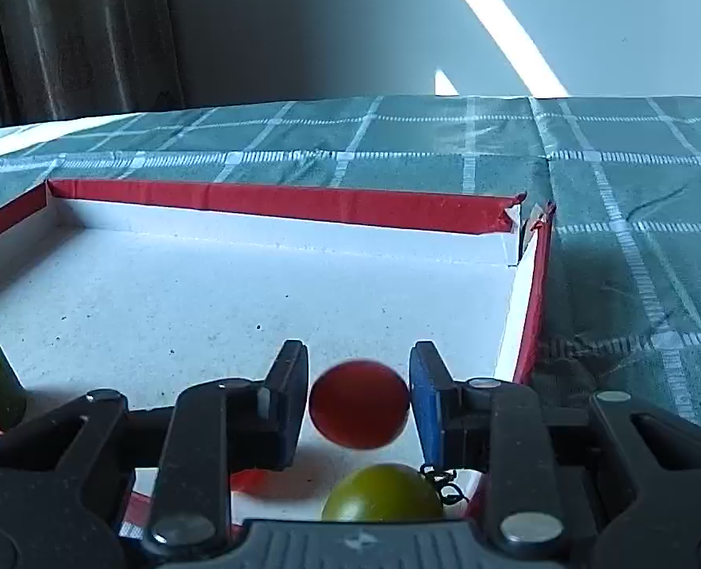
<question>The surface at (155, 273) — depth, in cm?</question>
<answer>30.9 centimeters</answer>
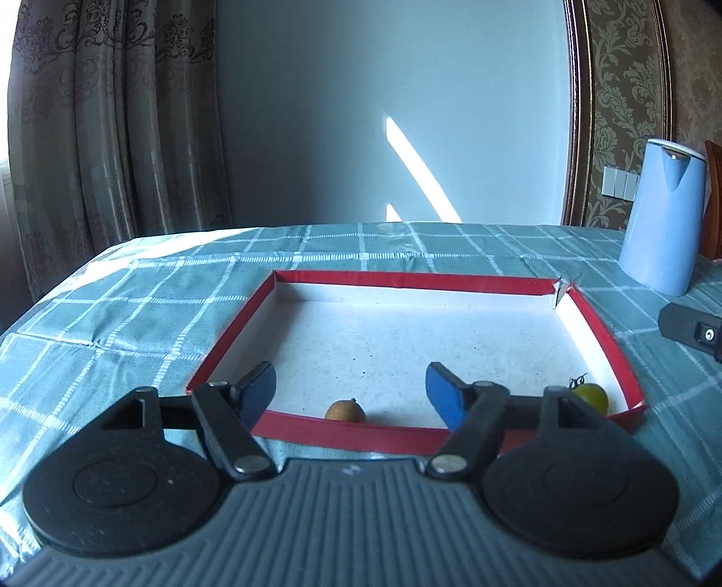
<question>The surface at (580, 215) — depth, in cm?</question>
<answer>83.7 centimeters</answer>
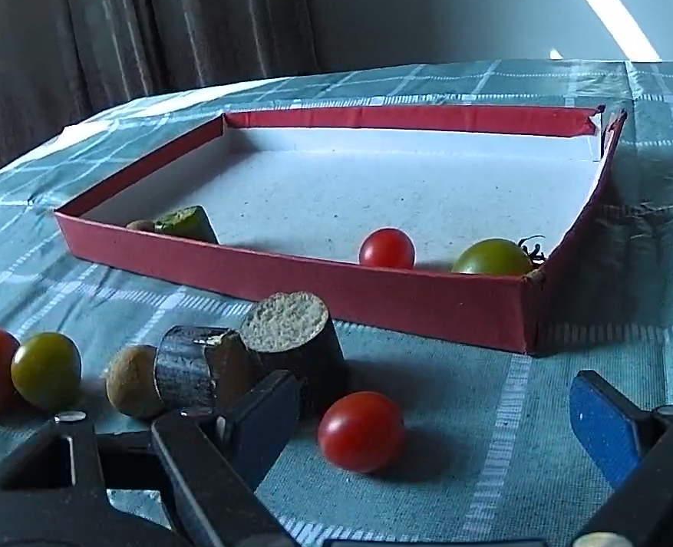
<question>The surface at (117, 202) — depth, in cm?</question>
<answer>39.4 centimeters</answer>
